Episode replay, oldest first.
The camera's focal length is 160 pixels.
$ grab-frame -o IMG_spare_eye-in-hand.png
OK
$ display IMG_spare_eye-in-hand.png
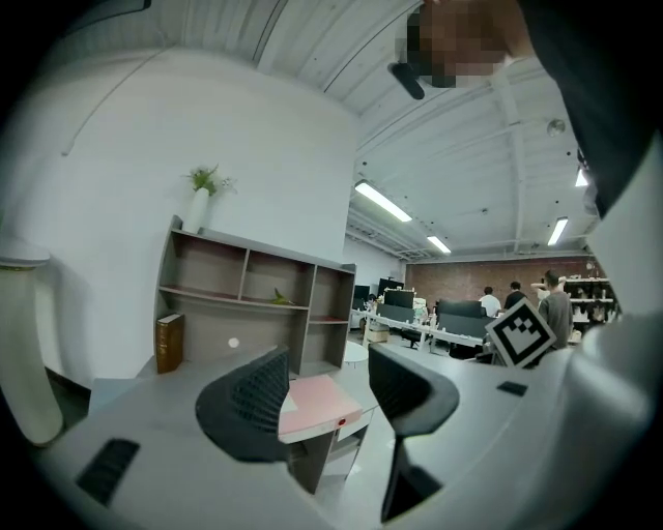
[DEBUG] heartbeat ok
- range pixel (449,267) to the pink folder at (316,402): 17.7 ft
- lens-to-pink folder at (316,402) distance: 1.4 ft
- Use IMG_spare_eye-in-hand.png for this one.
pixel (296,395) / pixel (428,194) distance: 9.5 ft
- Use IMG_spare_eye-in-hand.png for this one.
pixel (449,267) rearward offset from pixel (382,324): 4.3 ft
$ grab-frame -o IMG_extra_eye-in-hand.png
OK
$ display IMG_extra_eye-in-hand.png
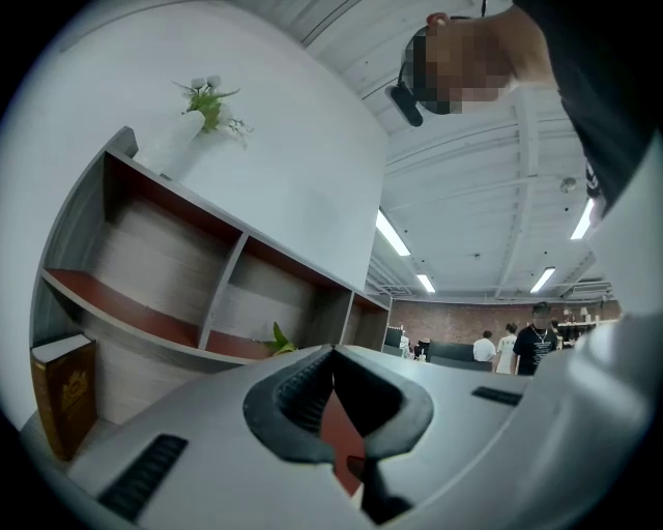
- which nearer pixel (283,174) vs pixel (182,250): pixel (182,250)
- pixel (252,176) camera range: 1.2 ft
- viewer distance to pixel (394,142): 4.1 ft
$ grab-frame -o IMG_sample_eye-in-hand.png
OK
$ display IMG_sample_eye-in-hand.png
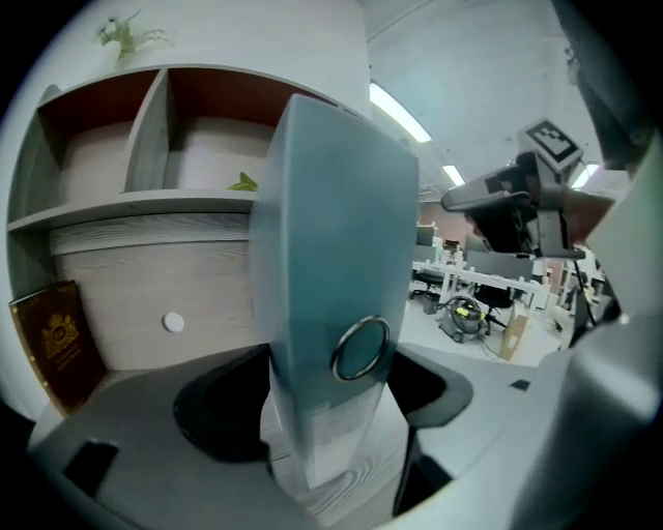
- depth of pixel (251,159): 0.9 ft
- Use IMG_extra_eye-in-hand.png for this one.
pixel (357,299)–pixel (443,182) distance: 6.2 ft
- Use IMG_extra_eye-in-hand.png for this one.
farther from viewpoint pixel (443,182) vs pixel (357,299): pixel (443,182)
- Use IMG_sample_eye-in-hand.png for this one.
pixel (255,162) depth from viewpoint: 0.9 ft
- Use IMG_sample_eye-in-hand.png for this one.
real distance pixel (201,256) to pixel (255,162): 0.7 ft
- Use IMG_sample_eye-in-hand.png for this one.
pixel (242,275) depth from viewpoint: 1.0 ft
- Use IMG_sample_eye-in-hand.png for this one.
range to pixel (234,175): 0.9 ft
